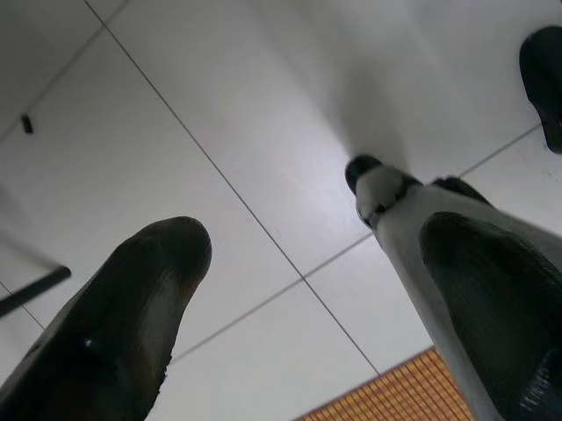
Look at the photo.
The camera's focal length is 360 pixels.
The orange mat at (412, 396) lies at roughly 76.0 centimeters from the camera.
The z-distance from the camera to the spot at pixel (348, 227) is 63.1 centimeters.
The z-distance from the camera to the spot at pixel (255, 133) is 60.9 centimeters.
The camera is separated from the spot at pixel (475, 149) by 57.6 centimeters.
